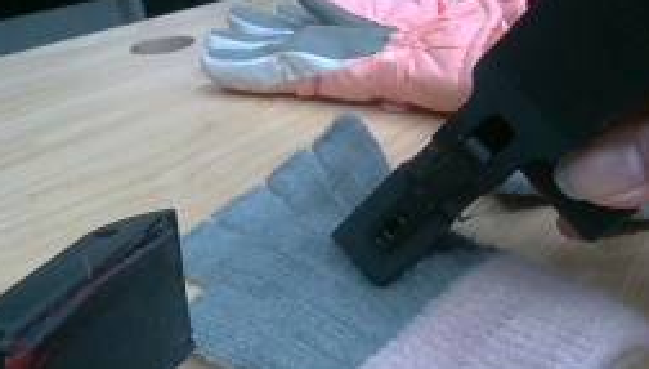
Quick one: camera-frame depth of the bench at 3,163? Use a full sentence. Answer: Relative to the camera, the bench at 3,163 sits at a depth of 0.317 meters.
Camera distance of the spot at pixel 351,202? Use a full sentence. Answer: The camera depth at the spot at pixel 351,202 is 0.217 meters.
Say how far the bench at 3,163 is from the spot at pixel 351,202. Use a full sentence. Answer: As the crow flies, the bench at 3,163 to the spot at pixel 351,202 is 0.203 meters.
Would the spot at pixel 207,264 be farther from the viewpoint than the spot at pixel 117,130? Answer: Nope.
